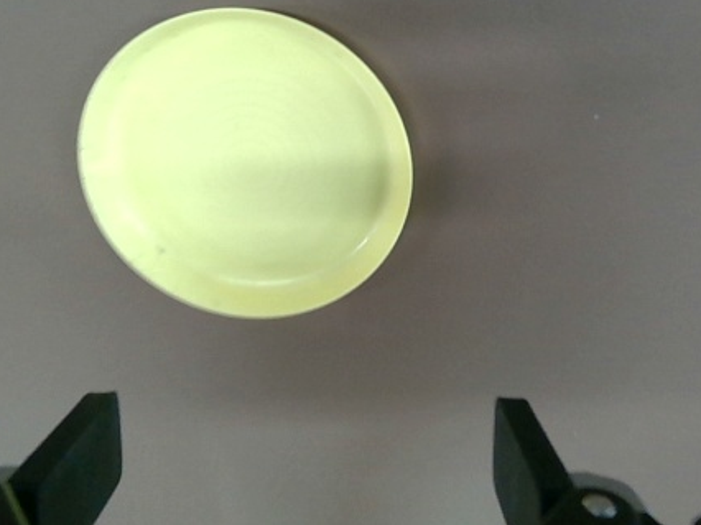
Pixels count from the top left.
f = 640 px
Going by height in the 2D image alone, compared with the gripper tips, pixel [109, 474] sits lower.
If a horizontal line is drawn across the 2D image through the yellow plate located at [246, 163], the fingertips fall below it.
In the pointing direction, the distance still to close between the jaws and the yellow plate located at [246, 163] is 210 mm.
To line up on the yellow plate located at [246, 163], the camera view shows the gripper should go up.
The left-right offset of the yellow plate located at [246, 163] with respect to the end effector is 50 mm to the left.
